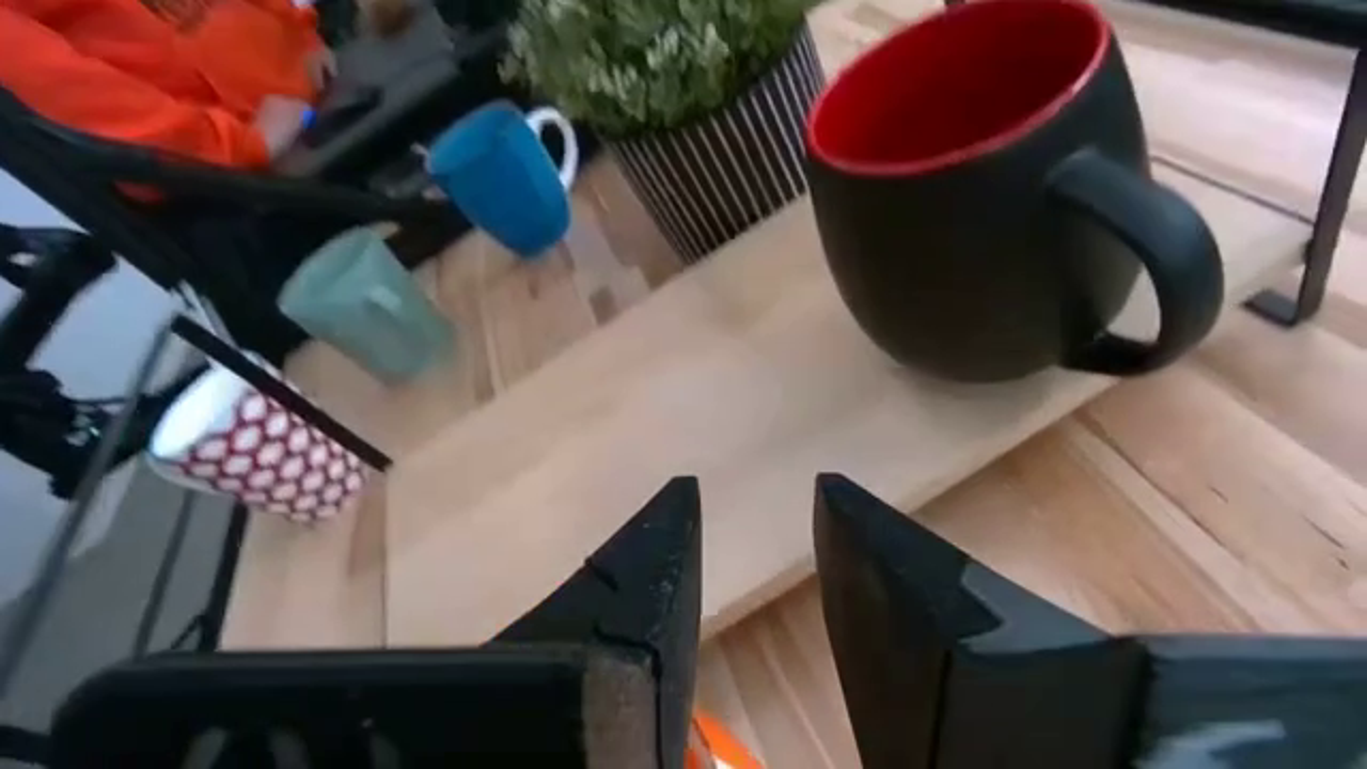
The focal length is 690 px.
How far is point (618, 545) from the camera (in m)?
0.08
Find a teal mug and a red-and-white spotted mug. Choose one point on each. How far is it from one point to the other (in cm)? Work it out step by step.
Teal mug: at (353, 297), depth ≈ 48.8 cm
Red-and-white spotted mug: at (236, 447), depth ≈ 41.8 cm
Difference in the image plane ≈ 10.7 cm
Depth difference = 48.8 − 41.8 = 7.0 cm
Total distance = √(difference in the image plane² + depth difference²) = √(10.7² + 7.0²) = 12.8 cm
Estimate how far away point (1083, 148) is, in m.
0.18
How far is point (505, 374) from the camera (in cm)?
49.8
